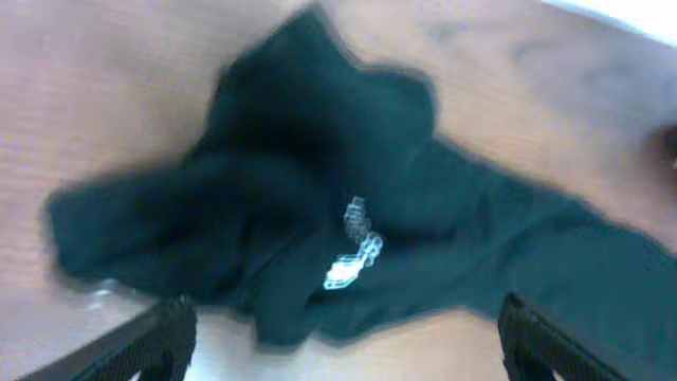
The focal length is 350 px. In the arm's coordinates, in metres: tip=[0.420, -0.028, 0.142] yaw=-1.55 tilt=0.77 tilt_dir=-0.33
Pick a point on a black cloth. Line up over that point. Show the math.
Black cloth: at (215, 229)
Spot straight below the gripper: (272, 294)
Offset right in the image ≈ -0.038 m
Offset up in the image ≈ 0.039 m
Image right, in the arm's axes = (cos(yaw), sin(yaw)) = (cos(-1.55), sin(-1.55)) = (0.021, -1.000)
Image up, in the arm's axes = (-sin(yaw), cos(yaw)) = (1.000, 0.021)
Move = offset right * image right + offset up * image up = -0.038 * (0.021, -1.000) + 0.039 * (1.000, 0.021) = (0.038, 0.039) m
New position = tip + move = (0.420, -0.028) + (0.038, 0.039) = (0.458, 0.011) m
Distance to move = sqrt(0.038^2 + 0.039^2) = 0.054 m
Lined up before moving (within 0.02 m)? 0.054 >= 0.02, so no
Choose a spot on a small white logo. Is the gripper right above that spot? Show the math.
Small white logo: at (351, 262)
Spot straight below the gripper: (272, 294)
Offset right in the image ≈ 0.050 m
Offset up in the image ≈ 0.021 m
Image right, in the arm's axes = (cos(yaw), sin(yaw)) = (cos(-1.55), sin(-1.55)) = (0.021, -1.000)
Image up, in the arm's axes = (-sin(yaw), cos(yaw)) = (1.000, 0.021)
Move = offset right * image right + offset up * image up = 0.050 * (0.021, -1.000) + 0.021 * (1.000, 0.021) = (0.022, -0.050) m
New position = tip + move = (0.420, -0.028) + (0.022, -0.050) = (0.442, -0.078) m
Distance to move = sqrt(0.022^2 + (-0.050)^2) = 0.055 m
Lined up (within 0.02 m)? 0.055 >= 0.02, so no
